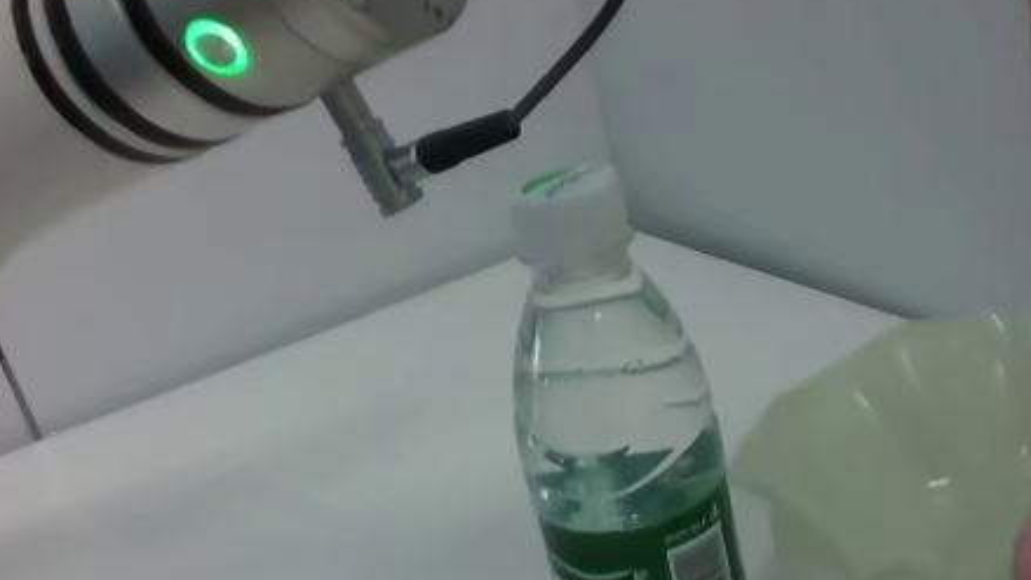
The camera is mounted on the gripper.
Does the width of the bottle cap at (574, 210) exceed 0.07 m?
No
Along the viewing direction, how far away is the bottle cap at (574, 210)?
37.6 cm
